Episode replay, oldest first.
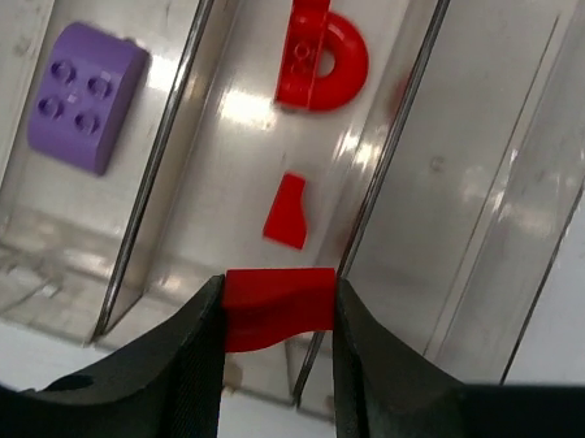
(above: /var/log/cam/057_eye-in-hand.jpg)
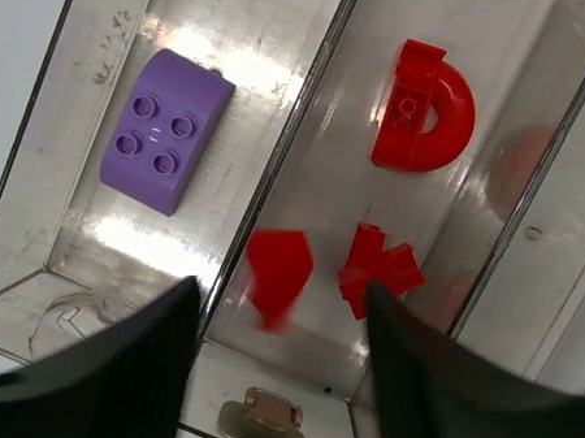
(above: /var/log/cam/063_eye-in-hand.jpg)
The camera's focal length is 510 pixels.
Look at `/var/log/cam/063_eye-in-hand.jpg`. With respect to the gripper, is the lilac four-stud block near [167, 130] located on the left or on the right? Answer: Left.
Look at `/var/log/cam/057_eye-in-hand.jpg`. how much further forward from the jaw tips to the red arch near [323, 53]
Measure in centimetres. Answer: Roughly 12.6cm ahead of the tips.
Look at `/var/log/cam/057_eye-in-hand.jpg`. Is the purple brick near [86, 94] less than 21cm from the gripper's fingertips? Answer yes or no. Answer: Yes
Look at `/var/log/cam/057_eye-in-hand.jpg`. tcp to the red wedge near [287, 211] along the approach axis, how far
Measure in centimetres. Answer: Roughly 7.0cm.
